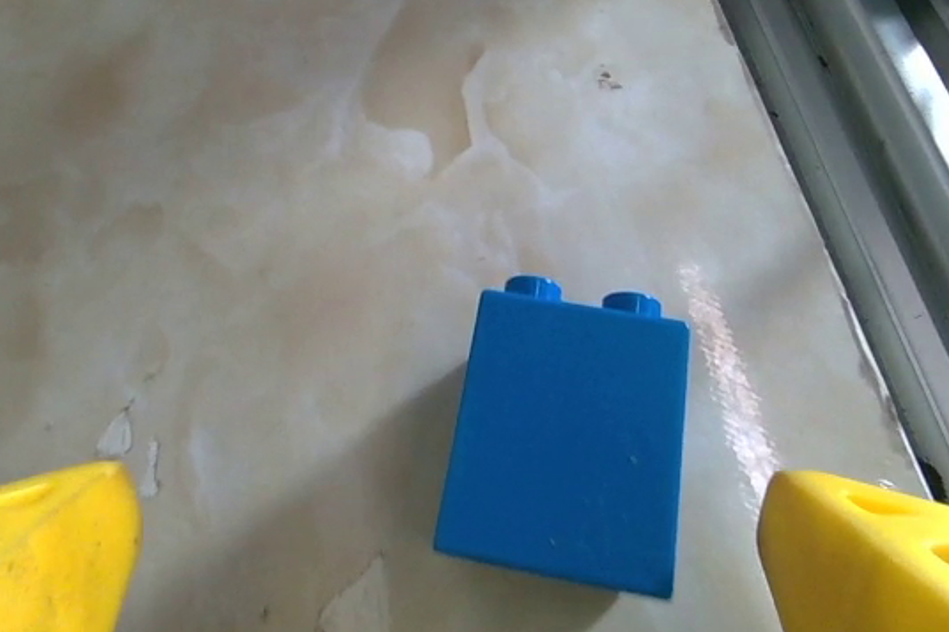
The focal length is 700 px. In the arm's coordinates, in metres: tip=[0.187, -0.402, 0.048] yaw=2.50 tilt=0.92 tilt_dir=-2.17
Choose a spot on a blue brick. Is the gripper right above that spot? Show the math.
Blue brick: at (562, 439)
Spot straight below the gripper: (449, 505)
Error right in the image ≈ 0.016 m
Error up in the image ≈ 0.009 m
Image right, in the arm's axes = (cos(yaw), sin(yaw)) = (cos(2.50), sin(2.50)) = (-0.801, 0.598)
Image up, in the arm's axes = (-sin(yaw), cos(yaw)) = (-0.598, -0.801)
Move = error right × image right + error up × image up = 0.016 × (-0.801, 0.598) + 0.009 × (-0.598, -0.801) = (-0.018, 0.002) m
New position = tip + move = (0.187, -0.402) + (-0.018, 0.002) = (0.169, -0.400) m
Length of the move = √((-0.018)² + 0.002²) = 0.018 m
Lined up (within 0.02 m)? 0.018 < 0.02, so yes
